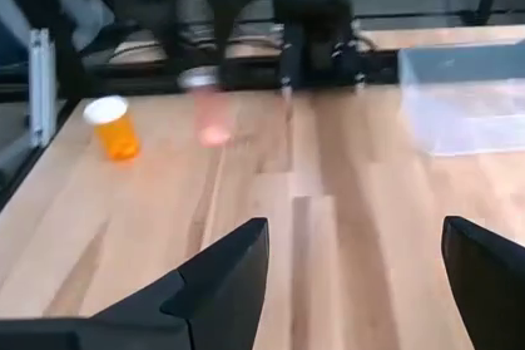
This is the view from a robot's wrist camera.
[request] Along the gripper's forward direction, how far do the fingertips have left to the white cap seen at (107, 108)? (Unit: mm) Digits only.
[reply] 350
[request] Can you see if the white cap seen at (107, 108) is left of the fingertips?
[reply] Yep.
